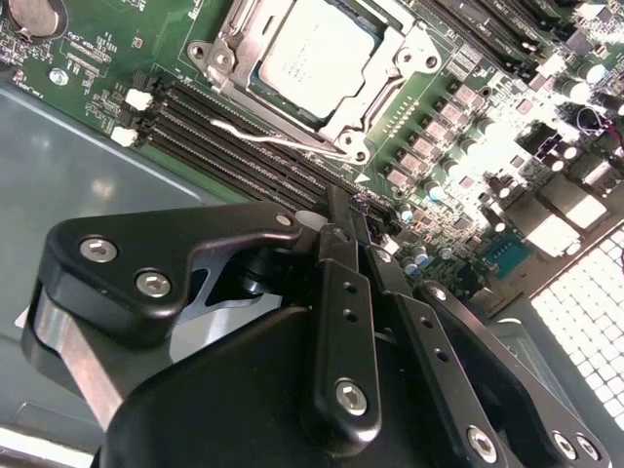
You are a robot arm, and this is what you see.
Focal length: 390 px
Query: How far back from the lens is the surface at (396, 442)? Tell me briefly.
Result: From the lens, the surface at (396, 442) is about 66 millimetres away.
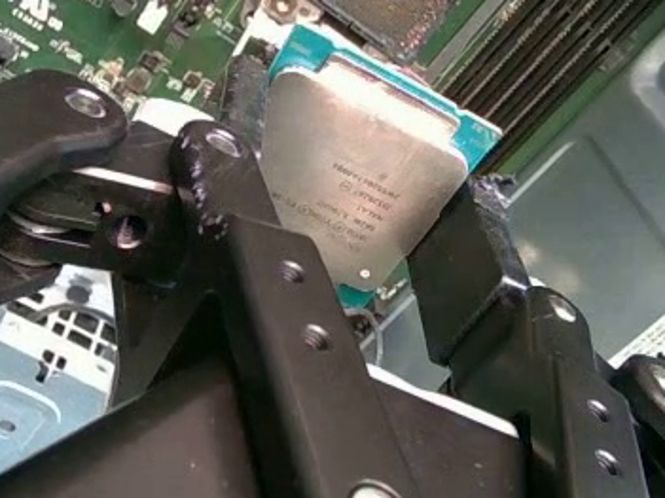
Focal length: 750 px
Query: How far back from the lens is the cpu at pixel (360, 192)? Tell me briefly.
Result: From the lens, the cpu at pixel (360, 192) is about 148 millimetres away.
